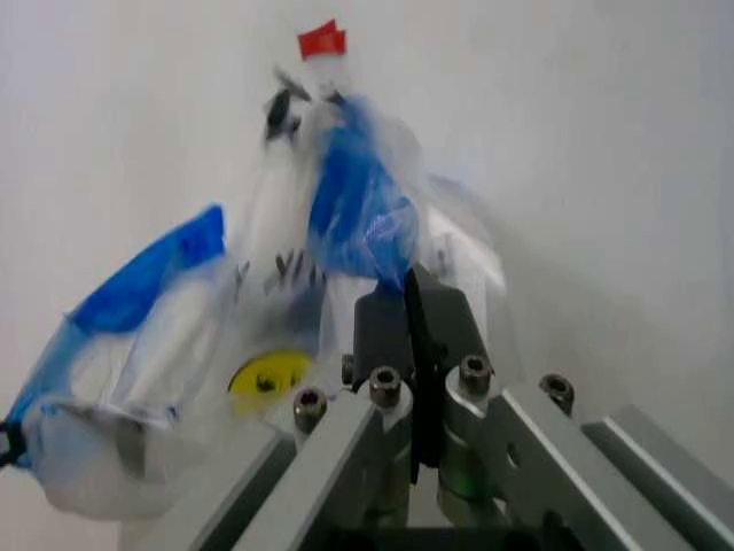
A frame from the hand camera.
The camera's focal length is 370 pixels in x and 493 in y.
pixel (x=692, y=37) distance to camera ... 0.39 m
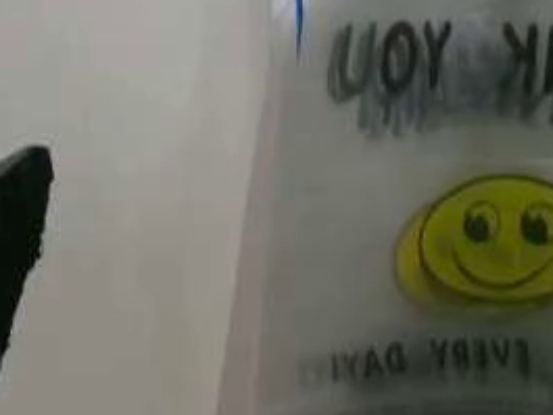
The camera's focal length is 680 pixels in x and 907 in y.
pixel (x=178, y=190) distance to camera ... 0.42 m
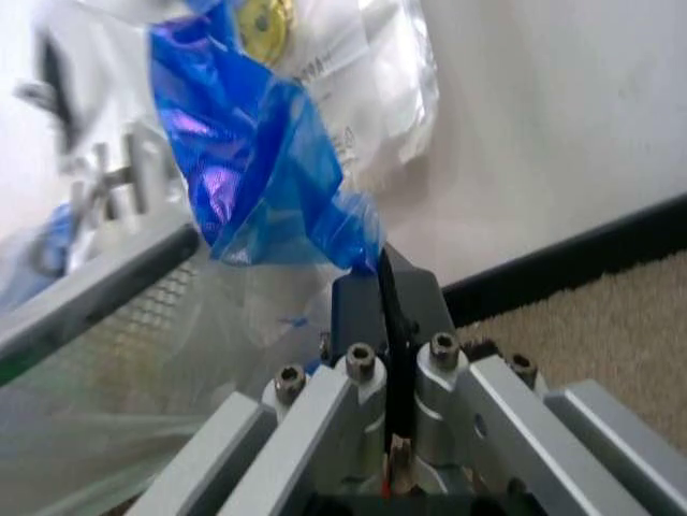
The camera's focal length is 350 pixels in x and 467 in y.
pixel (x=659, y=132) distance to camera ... 0.36 m
